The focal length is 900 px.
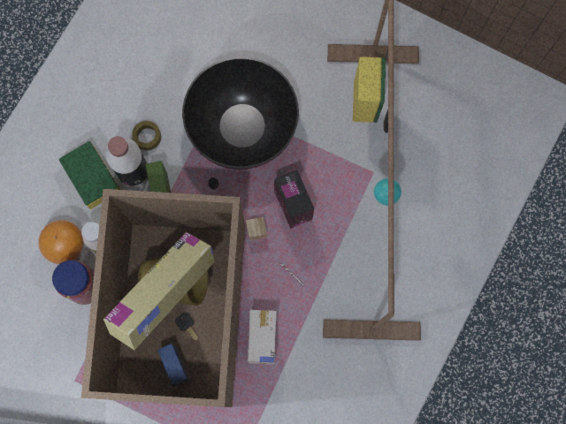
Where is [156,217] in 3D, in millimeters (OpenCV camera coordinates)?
(-204, 9, 1448)

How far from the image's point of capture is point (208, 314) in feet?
4.89

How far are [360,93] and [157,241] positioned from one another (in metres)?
0.43

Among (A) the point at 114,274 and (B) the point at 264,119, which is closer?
(A) the point at 114,274

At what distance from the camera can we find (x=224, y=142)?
1550mm

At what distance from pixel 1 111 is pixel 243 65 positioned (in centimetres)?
111.3

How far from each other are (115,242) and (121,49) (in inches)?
15.69

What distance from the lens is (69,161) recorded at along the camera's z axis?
4.947 feet

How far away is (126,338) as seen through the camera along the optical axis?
4.067 feet

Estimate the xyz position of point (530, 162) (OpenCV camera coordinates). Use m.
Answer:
(0.425, -0.084, 1.551)

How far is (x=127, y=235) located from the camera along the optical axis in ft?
4.86

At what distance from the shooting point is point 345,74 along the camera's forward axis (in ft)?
5.19

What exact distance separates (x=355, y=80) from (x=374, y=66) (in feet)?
0.21

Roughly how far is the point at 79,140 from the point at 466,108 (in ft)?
2.21

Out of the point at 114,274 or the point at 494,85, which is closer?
the point at 114,274

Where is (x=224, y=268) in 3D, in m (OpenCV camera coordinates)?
(-0.098, 0.094, 1.506)

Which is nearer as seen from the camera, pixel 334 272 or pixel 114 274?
pixel 114 274

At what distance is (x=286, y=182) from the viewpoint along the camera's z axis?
1449mm

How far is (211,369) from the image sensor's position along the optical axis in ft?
4.83

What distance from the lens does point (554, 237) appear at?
7.671 feet

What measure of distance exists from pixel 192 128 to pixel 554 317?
121.9 cm
